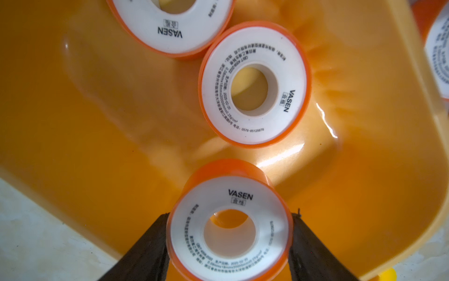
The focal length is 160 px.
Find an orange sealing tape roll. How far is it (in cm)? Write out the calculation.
Position in the image: (219, 248)
Opposite edges: (168, 220), (292, 220)
Span in the image = 292 - 168 = 124 px
Actual span: about 6.4 cm
Distance = focal length * actual span / span in the image = 160 * 6.4 / 124 = 8.3 cm
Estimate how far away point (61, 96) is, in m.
0.098
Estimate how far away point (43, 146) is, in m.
0.079
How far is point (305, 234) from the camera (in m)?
0.075
